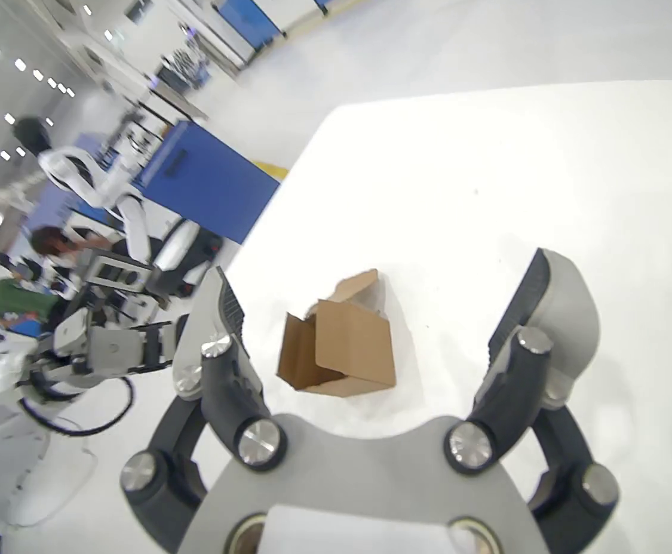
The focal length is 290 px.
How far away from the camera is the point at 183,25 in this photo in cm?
467.1

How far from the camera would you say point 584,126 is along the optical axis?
28.4 cm

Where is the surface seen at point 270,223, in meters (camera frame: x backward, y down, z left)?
(-0.685, -0.127, 0.147)

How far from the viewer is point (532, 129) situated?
0.33 m

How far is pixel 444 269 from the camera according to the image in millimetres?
344

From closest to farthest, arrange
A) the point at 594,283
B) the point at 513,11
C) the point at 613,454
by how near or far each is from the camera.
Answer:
the point at 613,454, the point at 594,283, the point at 513,11

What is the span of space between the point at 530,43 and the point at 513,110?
1.49 metres

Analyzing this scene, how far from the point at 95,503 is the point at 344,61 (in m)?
4.36

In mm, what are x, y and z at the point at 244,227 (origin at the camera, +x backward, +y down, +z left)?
(-1636, -281, 501)

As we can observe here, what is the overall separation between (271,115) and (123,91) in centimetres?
393.1

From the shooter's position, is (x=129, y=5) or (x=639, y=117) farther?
(x=129, y=5)

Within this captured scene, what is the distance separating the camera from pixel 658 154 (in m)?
0.23

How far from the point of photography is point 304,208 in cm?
61.3

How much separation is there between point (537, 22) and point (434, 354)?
1946mm

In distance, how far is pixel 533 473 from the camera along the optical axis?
0.22m

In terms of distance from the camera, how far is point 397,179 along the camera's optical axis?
0.46 metres

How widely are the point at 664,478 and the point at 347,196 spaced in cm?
50.6

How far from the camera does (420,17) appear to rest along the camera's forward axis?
2.03 metres

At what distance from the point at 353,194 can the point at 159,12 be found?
22.293 feet

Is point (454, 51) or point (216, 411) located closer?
point (216, 411)

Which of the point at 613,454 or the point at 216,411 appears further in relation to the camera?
the point at 613,454

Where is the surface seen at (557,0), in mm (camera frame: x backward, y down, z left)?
(-1222, -1460, -1168)

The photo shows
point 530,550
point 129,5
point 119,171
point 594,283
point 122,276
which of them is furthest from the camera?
point 129,5
